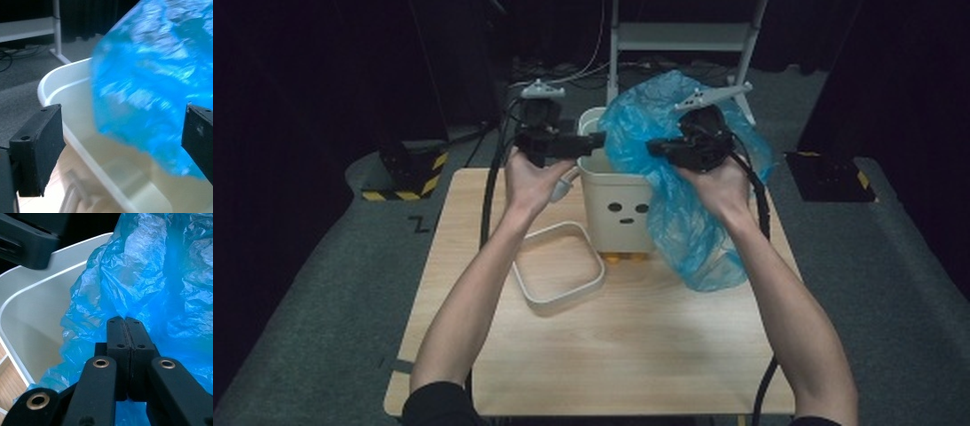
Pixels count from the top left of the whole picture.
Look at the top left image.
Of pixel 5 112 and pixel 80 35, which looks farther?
pixel 80 35

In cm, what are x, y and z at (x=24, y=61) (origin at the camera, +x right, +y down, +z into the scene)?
(-78.5, -42.8, 182.5)

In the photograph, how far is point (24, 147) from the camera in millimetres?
64

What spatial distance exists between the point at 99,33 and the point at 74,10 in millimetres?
509

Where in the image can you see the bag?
[164, 84]

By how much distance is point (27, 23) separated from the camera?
1.641 meters

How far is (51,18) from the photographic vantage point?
5.755 feet

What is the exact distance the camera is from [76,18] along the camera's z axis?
2.120 meters

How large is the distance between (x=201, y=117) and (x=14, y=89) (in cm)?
163.5

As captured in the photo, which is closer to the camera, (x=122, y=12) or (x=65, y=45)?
(x=122, y=12)

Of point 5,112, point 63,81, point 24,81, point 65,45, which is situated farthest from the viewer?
point 65,45

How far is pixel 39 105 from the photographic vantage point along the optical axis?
4.649 feet

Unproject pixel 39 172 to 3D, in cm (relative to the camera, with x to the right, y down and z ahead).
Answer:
(-2.4, 2.4, 6.8)

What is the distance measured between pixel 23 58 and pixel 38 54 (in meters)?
0.156

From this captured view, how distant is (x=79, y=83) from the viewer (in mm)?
195

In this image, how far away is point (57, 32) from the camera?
71.42 inches

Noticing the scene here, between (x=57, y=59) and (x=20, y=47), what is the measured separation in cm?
43.0

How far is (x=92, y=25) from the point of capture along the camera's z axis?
2.316 meters
